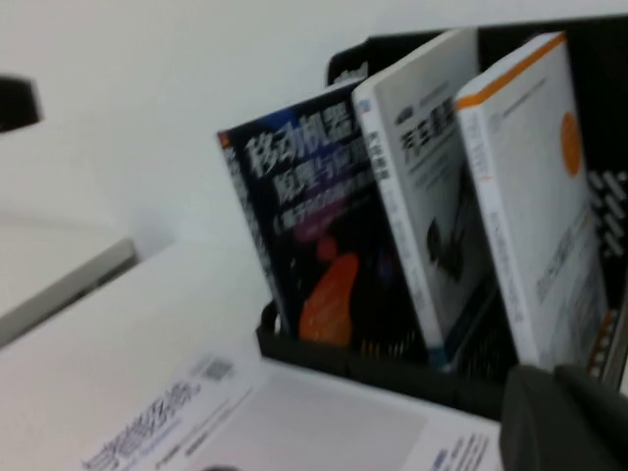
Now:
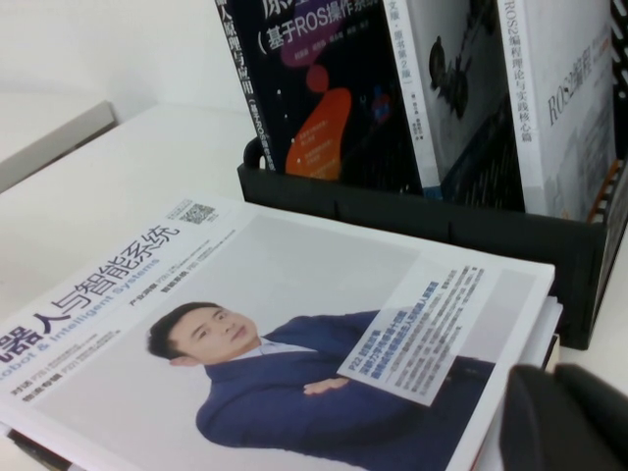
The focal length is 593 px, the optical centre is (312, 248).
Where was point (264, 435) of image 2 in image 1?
out of view
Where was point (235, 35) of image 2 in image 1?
[255, 219]
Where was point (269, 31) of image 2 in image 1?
[283, 215]
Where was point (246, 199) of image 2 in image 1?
[263, 354]
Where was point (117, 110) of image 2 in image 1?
[137, 245]
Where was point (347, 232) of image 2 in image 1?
[358, 394]
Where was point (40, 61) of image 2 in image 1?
[68, 200]
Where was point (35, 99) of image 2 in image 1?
[60, 234]
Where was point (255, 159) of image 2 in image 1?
[271, 321]
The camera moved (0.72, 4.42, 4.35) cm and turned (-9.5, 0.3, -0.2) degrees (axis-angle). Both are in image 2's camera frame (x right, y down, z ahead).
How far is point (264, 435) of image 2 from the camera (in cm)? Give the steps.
Match in image 1: out of view, so can't triangulate
Estimated depth ≈ 27.9 cm
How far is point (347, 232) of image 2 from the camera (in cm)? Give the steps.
Match in image 1: (358, 394)
Lens distortion: small
Without the rotation = (358, 394) rotated by (9.5, -0.3, 0.2) degrees = (353, 293)
Shift in y = 293 - 232 = 61 px
Pixels from centre = 293 - 248 = 45 px
Depth = (focal length × move down - pixels from centre × move ahead) / shift = (593 × 4.42 - 45 × 4.35) / 61 = (2621.06 - 195.75) / 61 = 2425.31 / 61 = 39.8 cm
